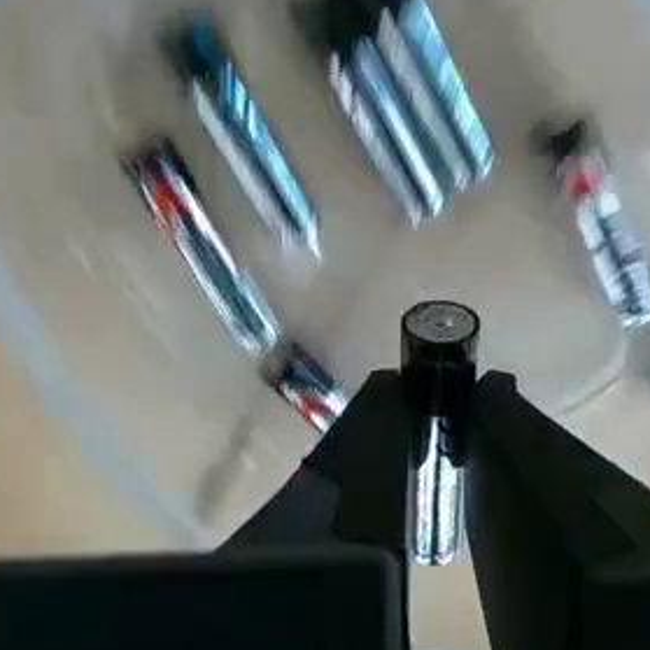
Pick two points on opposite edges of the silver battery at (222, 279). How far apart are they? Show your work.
Actual size ≈ 4.5 cm
Opposite edges: (143, 150), (266, 350)
Size in the image = √((266 - 143)² + (350 - 150)²) = 235 px
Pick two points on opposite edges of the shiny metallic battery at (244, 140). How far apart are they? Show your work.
Actual size ≈ 4.5 cm
Opposite edges: (180, 23), (304, 248)
Size in the image = √((304 - 180)² + (248 - 23)²) = 257 px
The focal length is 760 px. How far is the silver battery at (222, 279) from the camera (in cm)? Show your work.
Distance = focal length · actual size / size in the image = 760 · 4.5 / 235 = 14.6 cm
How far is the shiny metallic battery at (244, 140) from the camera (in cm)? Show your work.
Distance = focal length · actual size / size in the image = 760 · 4.5 / 257 = 13.3 cm
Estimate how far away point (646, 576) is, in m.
0.053
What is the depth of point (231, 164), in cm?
13.7
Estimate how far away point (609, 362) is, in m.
0.160
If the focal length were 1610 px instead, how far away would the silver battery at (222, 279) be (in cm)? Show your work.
Distance = focal length · actual size / size in the image = 1610 · 4.5 / 235 = 30.8 cm
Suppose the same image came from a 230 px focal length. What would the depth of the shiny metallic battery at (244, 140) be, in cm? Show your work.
Distance = focal length · actual size / size in the image = 230 · 4.5 / 257 = 4.0 cm
